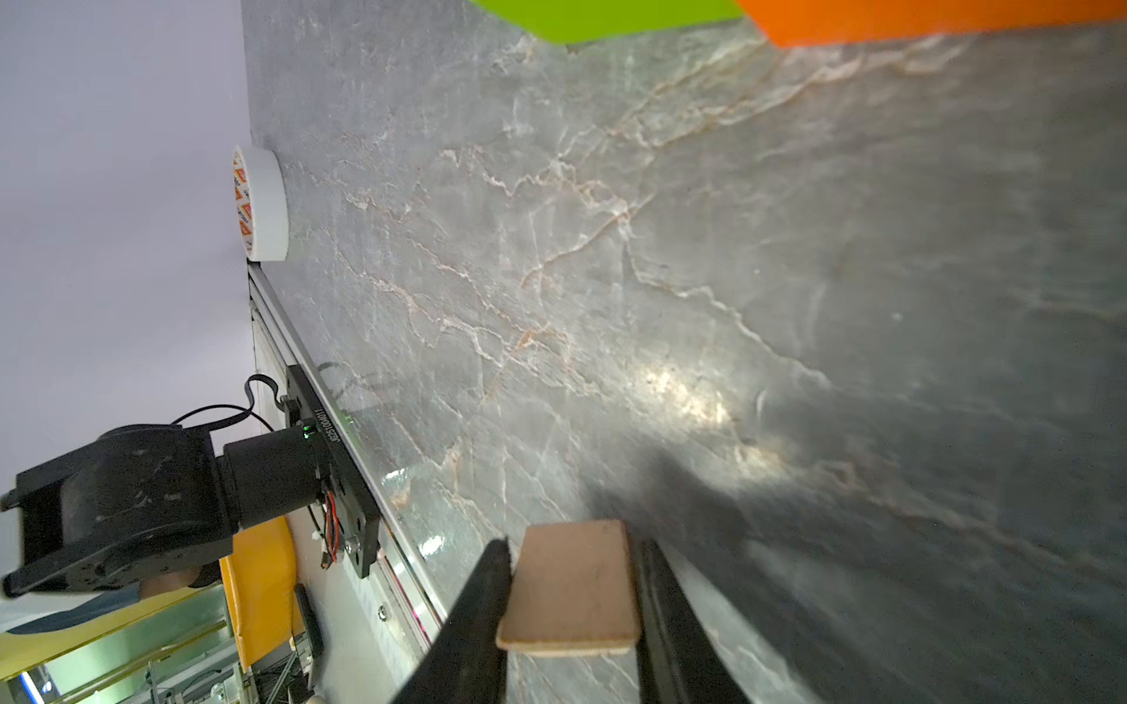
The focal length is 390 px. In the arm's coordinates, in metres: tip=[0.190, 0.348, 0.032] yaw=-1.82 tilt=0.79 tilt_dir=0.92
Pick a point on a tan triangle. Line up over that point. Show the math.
Tan triangle: at (571, 589)
Where the gripper would land: (568, 567)
Gap right in the image: about 0.009 m
Gap up in the image: about 0.005 m (measured parallel to the ground, though from here the point appears below the landing spot)
Image right, in the arm's axes = (cos(yaw), sin(yaw)) = (cos(-1.82), sin(-1.82)) = (-0.247, -0.969)
Image up, in the arm's axes = (-sin(yaw), cos(yaw)) = (0.969, -0.247)
Move = gap right * image right + gap up * image up = 0.009 * (-0.247, -0.969) + 0.005 * (0.969, -0.247) = (0.003, -0.010) m
Target = tip + move = (0.190, 0.348) + (0.003, -0.010) = (0.193, 0.338) m
Length of the move = sqrt(0.003^2 + (-0.010)^2) = 0.010 m
Already lined up (within 0.02 m)? 0.010 < 0.02, so yes
